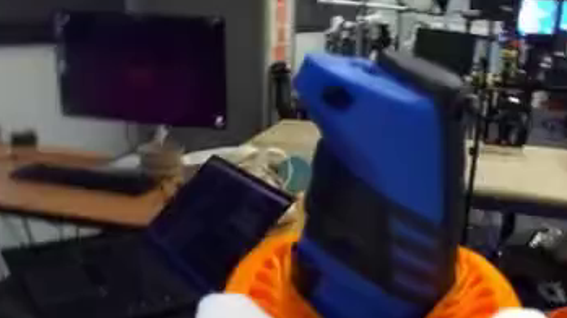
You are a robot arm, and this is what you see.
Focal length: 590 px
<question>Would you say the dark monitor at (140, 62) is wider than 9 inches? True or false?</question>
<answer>true</answer>
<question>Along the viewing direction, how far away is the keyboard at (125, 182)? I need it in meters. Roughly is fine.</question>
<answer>1.75</answer>
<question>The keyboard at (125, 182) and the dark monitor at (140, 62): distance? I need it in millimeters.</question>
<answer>410</answer>
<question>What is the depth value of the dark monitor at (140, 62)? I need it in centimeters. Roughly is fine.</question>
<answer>188</answer>
